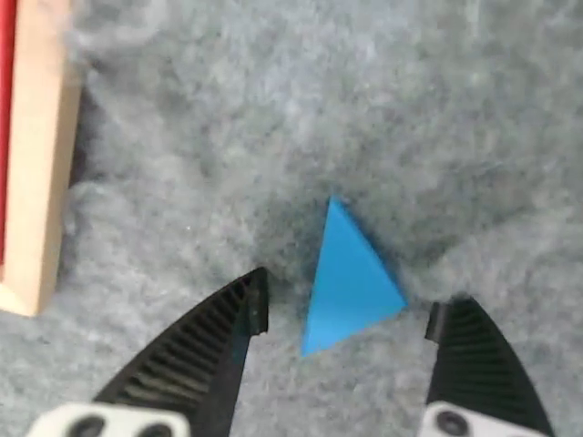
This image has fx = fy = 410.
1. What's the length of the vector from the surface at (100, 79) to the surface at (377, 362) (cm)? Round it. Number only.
11
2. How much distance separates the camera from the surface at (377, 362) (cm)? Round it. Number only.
13
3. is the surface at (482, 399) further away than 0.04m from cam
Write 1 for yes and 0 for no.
1
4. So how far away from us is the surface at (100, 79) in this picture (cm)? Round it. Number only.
9
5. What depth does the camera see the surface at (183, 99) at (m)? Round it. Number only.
0.09
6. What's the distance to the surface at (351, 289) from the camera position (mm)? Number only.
106
